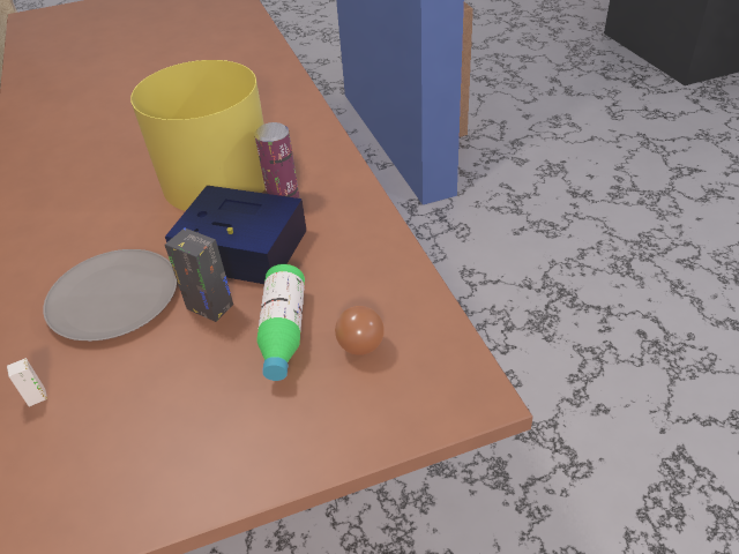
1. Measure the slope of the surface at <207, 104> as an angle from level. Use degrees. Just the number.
89
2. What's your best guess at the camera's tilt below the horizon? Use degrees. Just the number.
43
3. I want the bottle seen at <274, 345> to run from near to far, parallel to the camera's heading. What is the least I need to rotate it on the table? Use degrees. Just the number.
2
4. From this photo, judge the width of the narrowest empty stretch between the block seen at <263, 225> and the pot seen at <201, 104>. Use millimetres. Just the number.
8
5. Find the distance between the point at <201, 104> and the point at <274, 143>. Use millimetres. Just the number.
244
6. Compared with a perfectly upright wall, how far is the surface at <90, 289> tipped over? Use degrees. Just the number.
90
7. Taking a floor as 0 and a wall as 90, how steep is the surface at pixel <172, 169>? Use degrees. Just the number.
89
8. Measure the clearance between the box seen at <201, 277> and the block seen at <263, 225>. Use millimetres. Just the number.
37
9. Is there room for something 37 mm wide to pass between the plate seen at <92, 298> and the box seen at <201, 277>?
no
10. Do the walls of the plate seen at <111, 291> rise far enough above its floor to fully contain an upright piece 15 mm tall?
no
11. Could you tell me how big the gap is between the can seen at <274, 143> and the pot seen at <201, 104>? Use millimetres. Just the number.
18
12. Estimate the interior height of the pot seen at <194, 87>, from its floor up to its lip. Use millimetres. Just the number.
170
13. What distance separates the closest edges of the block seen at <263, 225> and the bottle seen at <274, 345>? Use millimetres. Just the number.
15
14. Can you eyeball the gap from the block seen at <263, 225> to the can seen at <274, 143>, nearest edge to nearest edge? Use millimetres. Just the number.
38
